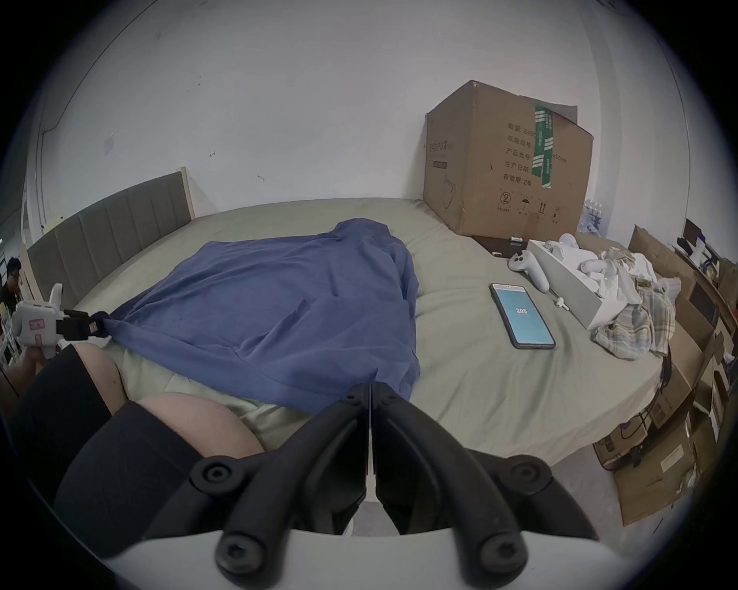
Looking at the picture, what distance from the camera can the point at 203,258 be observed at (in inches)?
18.28

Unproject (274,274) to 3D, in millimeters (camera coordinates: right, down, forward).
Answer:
(-180, -40, 393)

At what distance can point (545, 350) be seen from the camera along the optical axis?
24.8cm

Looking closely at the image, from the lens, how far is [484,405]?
0.195m

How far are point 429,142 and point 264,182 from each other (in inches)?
37.02

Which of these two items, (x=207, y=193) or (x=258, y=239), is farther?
(x=207, y=193)

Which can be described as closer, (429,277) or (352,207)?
(429,277)

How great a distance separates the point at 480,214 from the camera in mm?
599

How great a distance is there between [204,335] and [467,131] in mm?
784

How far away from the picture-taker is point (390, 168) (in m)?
1.054

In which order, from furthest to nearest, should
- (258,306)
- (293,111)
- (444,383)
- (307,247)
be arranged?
(293,111)
(307,247)
(258,306)
(444,383)

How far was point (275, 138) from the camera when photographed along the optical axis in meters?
0.931

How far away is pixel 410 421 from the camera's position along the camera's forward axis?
7.1cm

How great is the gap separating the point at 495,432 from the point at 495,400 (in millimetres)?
39

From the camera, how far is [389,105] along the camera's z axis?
0.848 m

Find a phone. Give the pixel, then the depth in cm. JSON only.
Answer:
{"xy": [521, 315], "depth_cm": 30.7}

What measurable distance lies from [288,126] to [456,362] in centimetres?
131.0

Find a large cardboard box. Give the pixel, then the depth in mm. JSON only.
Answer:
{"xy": [506, 168], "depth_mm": 502}

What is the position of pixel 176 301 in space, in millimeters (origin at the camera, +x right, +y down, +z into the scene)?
(-369, 11, 313)
